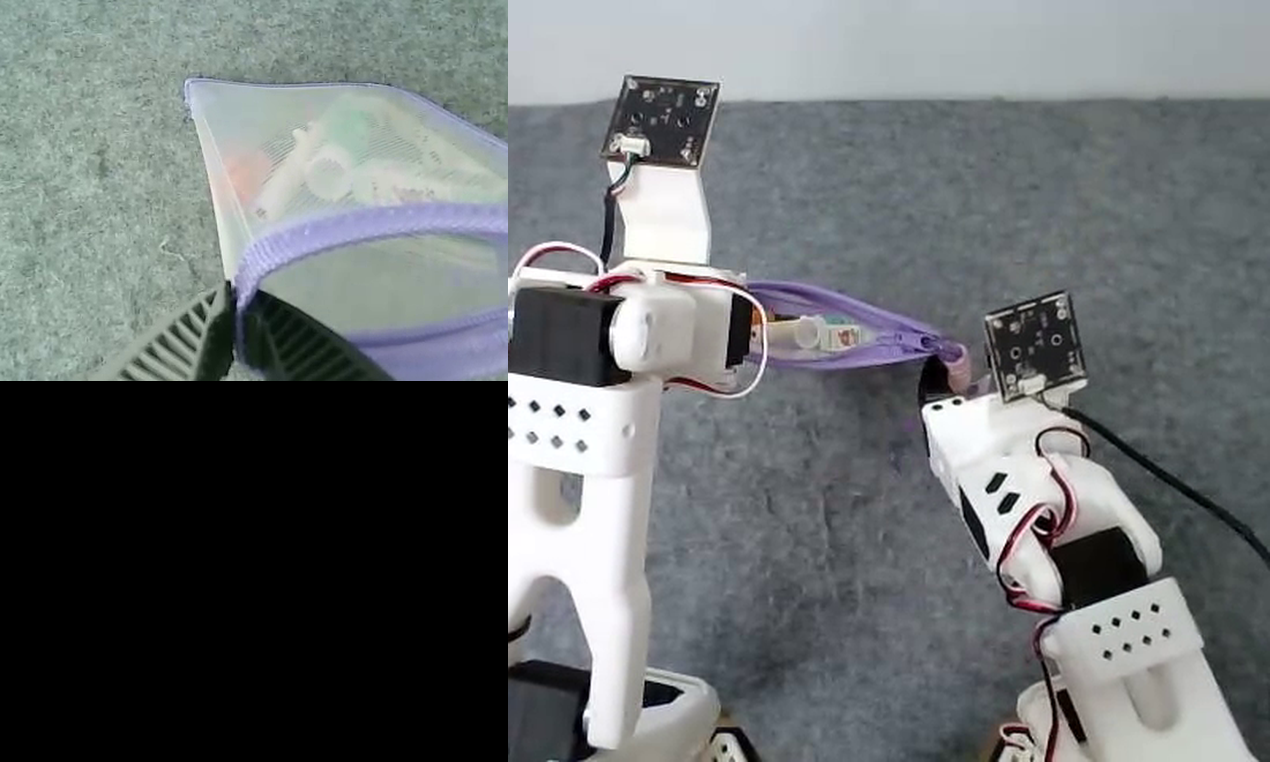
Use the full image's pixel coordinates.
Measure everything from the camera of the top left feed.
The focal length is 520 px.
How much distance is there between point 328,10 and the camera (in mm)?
327

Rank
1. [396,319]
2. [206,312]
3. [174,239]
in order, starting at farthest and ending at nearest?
1. [174,239]
2. [396,319]
3. [206,312]

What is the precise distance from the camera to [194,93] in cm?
31.3

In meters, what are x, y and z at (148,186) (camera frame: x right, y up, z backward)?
(-0.062, 0.002, -0.308)

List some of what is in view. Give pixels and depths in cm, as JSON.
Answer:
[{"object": "pouch", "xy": [369, 225], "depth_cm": 11.2}]

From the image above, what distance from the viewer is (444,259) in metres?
0.278

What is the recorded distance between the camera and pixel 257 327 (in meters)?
0.117

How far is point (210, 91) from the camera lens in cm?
31.2

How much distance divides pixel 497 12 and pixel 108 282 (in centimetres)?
28.8

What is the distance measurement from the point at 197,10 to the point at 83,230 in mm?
150

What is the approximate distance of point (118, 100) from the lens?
0.317 m

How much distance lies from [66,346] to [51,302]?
26 millimetres

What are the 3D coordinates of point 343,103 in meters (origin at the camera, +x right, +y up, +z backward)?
(0.051, 0.050, -0.297)

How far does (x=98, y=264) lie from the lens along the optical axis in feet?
0.984

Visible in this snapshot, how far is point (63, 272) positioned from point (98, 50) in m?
0.133

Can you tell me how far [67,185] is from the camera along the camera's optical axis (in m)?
0.308

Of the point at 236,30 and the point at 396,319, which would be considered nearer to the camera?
the point at 396,319

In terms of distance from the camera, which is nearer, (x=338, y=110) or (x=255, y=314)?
(x=255, y=314)
